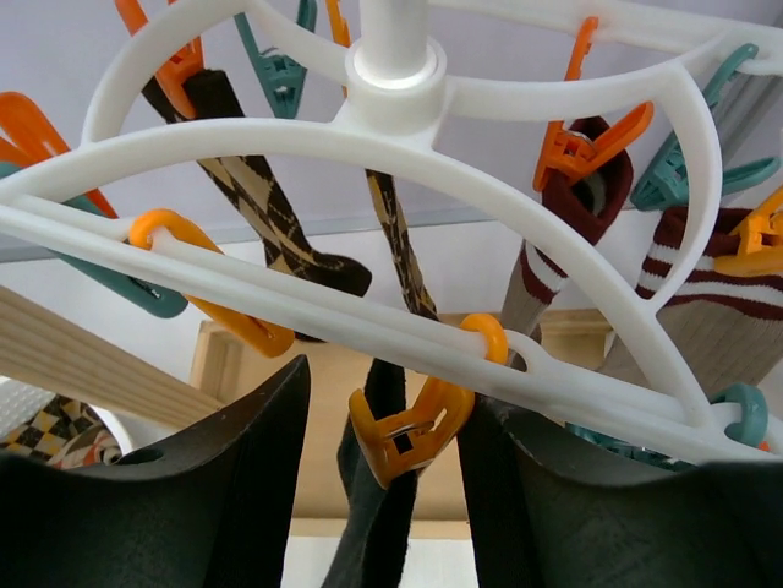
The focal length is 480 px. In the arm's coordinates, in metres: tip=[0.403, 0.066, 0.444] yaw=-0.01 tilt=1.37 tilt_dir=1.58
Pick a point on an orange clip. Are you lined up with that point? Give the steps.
Orange clip: pixel (453, 413)
Spot straight below the gripper: (429, 499)
Gap right in the picture ~ 0.021 m
Gap up in the picture ~ -0.022 m (as if seen from straight overhead; perspective puts the point's pixel above the landing spot)
Picture right, in the arm's axes = (cos(yaw), sin(yaw)) = (cos(-0.01), sin(-0.01)) = (1.000, -0.010)
Picture up, in the arm's axes = (-sin(yaw), cos(yaw)) = (0.010, 1.000)
Move = gap right * picture right + gap up * picture up = 0.021 * (1.000, -0.010) + (-0.022) * (0.010, 1.000) = (0.021, -0.022) m
New position = tip + move = (0.403, 0.066) + (0.021, -0.022) = (0.424, 0.044) m
Length of the move = sqrt(0.021**2 + (-0.022)**2) = 0.030 m
Lined up (within 0.02 m)? 0.030 >= 0.02, so no
